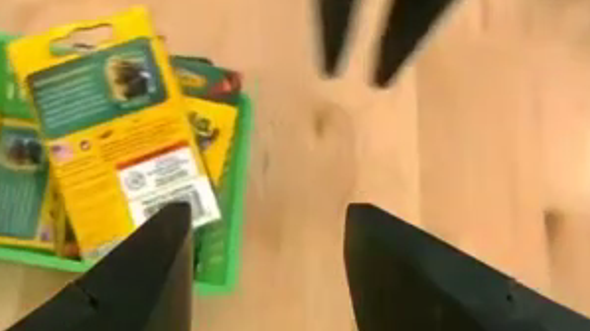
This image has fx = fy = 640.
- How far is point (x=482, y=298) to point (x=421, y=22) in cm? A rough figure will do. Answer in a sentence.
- I get 19 centimetres.
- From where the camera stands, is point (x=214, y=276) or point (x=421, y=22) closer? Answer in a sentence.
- Pretty sure it's point (x=421, y=22).
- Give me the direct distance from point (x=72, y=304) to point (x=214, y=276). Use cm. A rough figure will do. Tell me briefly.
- Roughly 25 centimetres.
